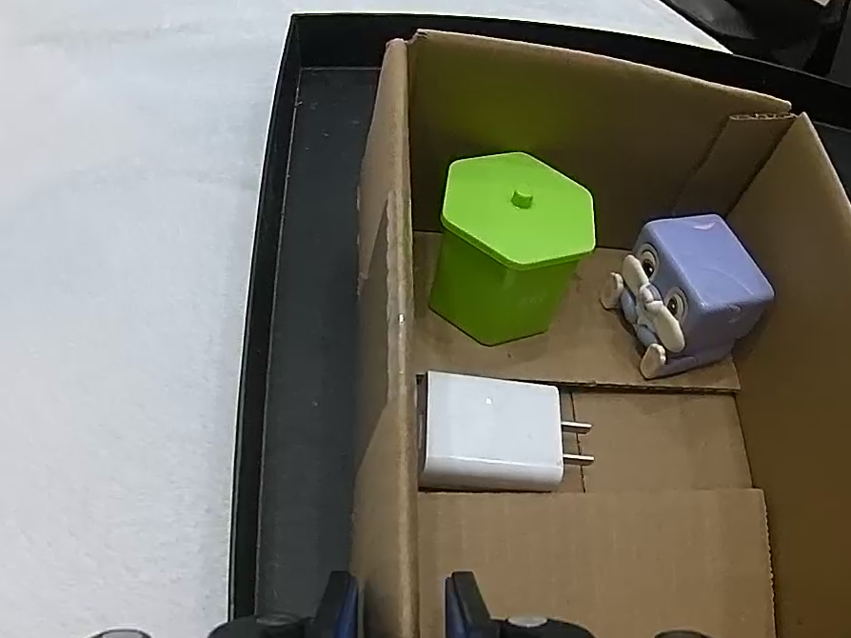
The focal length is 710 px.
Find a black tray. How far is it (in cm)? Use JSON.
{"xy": [313, 96], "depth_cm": 33.8}
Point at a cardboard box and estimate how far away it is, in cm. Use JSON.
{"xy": [762, 500], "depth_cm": 24.5}
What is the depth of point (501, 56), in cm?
21.4
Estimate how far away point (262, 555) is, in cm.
23.6
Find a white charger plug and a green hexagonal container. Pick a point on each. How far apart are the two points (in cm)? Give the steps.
White charger plug: pixel (487, 431), depth ≈ 23.4 cm
Green hexagonal container: pixel (519, 225), depth ≈ 23.1 cm
Difference across the image ≈ 7.0 cm
Depth difference = 23.4 − 23.1 = 0.3 cm
Straight-line distance = √(difference across the image² + depth difference²) = √(7.0² + 0.3²) = 7.0 cm
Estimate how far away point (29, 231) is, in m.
0.295
